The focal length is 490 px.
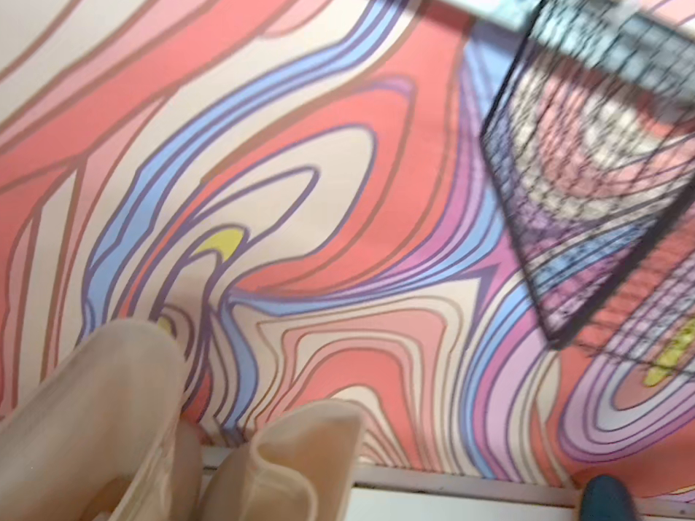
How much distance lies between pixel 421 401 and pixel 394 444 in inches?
2.89

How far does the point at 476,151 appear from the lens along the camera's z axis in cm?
33.5

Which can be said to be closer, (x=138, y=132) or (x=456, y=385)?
(x=138, y=132)

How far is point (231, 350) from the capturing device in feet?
1.445

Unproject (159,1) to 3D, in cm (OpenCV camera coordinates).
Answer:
(-9.8, -12.9, 27.9)

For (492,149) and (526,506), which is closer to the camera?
(492,149)

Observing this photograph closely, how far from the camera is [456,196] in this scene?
14.03 inches

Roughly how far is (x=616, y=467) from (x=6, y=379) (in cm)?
66.2

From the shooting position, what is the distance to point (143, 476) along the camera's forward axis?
203mm

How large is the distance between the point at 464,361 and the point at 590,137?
0.225 meters

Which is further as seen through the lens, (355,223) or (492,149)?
(355,223)

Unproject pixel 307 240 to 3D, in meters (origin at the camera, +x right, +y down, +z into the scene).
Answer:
(-0.028, -0.014, 0.377)

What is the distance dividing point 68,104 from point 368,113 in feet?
0.582

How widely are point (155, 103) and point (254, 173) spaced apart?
6.8 cm

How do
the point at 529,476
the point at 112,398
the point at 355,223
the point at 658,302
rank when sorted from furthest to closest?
the point at 529,476 > the point at 658,302 > the point at 355,223 > the point at 112,398

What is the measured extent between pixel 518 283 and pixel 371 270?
12.7 cm

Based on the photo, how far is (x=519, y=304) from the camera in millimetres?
421

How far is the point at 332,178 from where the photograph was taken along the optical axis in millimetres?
346

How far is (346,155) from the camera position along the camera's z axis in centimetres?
33.6

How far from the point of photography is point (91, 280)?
0.392 meters

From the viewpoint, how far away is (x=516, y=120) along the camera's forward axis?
320 mm

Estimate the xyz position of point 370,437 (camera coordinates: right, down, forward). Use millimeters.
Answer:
(27, 180, 522)

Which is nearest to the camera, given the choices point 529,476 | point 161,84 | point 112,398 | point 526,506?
point 112,398
